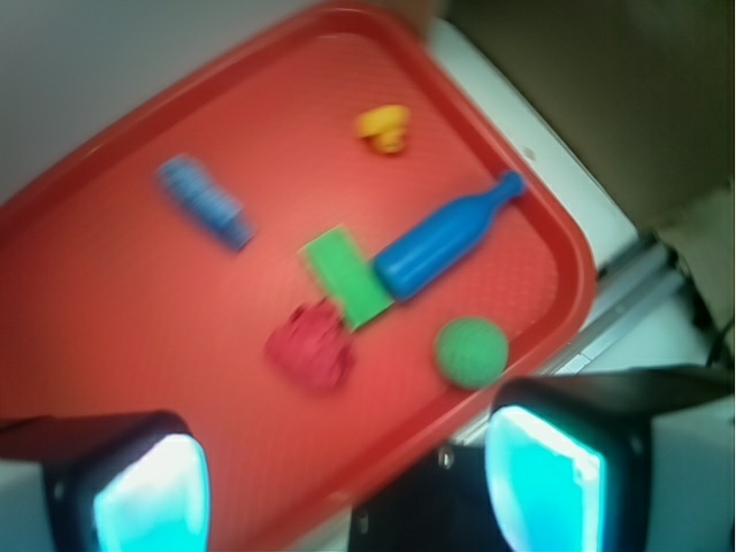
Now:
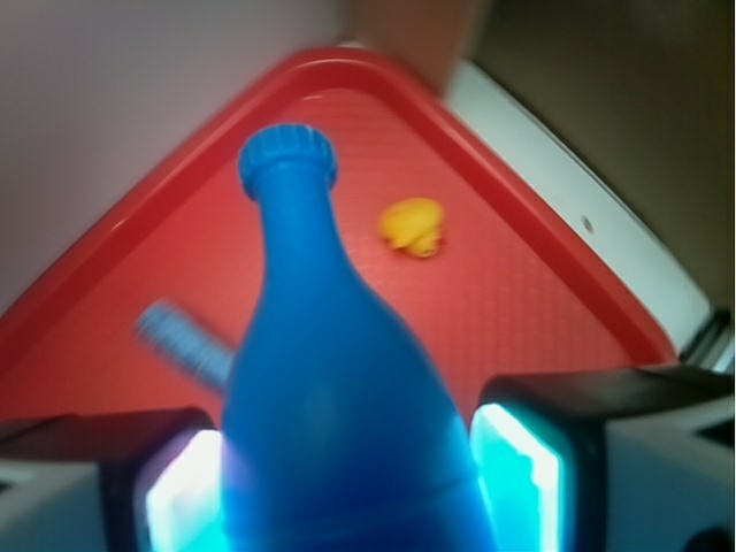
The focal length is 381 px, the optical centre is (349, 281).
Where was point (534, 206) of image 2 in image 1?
[483, 125]
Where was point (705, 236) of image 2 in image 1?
[625, 163]
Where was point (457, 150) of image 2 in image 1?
[429, 80]
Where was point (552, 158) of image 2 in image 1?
[508, 101]
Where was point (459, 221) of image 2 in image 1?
[425, 135]
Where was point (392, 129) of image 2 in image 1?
[383, 64]
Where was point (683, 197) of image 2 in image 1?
[606, 128]
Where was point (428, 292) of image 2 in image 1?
[393, 184]
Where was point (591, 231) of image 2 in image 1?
[534, 160]
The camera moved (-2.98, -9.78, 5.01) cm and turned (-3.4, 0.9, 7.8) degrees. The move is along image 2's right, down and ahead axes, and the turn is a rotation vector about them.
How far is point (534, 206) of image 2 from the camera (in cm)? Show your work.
In image 1: (483, 125)
Lens distortion: small
Corrected for the turn = (483, 125) rotated by (3.4, -0.9, -7.8) degrees = (456, 82)
Shift in y = 82 - 206 = -124 px
Pixels from centre = 82 - 281 = -199 px
Depth = (focal length * move down - pixels from centre * move ahead) / shift = (381 * (-9.78) - (-199) * 5.01) / (-124) = (-3726.18 - (-996.99)) / (-124) = -2729.19 / (-124) = 22.0 cm
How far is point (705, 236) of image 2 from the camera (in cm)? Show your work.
In image 1: (625, 163)
Lens distortion: too large to triangulate
Depth by eye ≈ 20.1 cm
